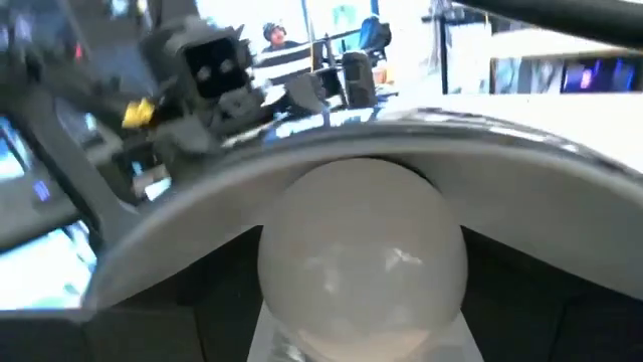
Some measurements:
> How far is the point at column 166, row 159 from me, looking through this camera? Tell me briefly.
0.201 m or so.
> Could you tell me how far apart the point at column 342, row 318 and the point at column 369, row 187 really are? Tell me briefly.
The distance is about 0.032 m.
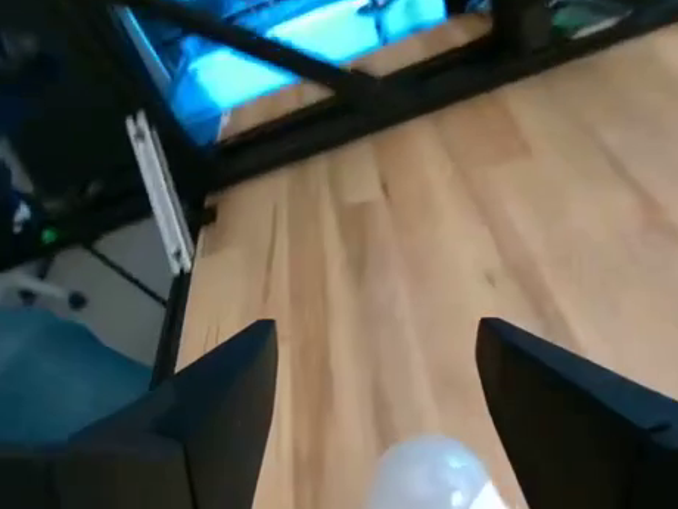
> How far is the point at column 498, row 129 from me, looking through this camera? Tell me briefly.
0.423 m or so.
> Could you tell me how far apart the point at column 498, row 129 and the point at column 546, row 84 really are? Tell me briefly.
The distance is about 0.071 m.
